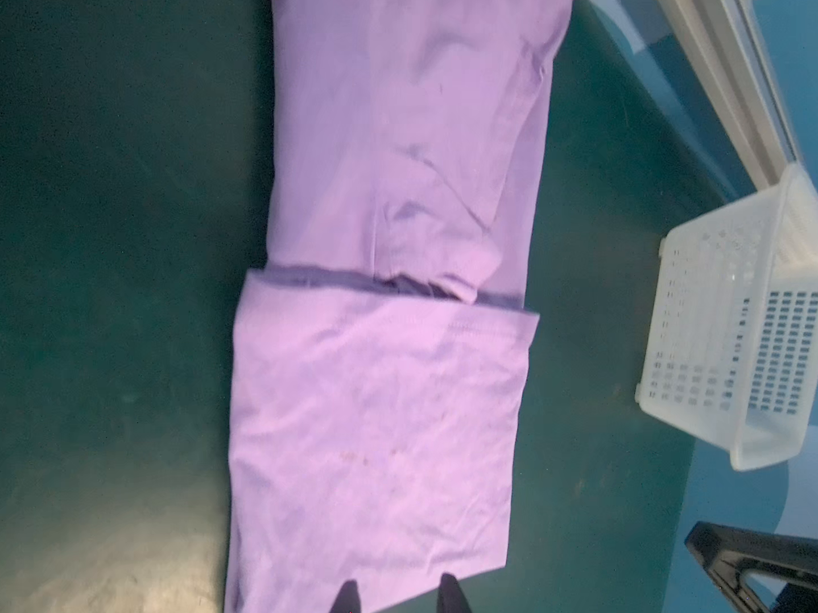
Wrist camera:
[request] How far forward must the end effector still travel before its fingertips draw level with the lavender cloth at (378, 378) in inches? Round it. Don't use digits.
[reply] five inches
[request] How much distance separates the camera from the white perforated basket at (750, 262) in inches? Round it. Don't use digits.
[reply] thirteen inches
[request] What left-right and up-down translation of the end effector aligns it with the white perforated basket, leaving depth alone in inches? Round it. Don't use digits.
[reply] right: twelve inches, up: zero inches
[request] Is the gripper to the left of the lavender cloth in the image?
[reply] no
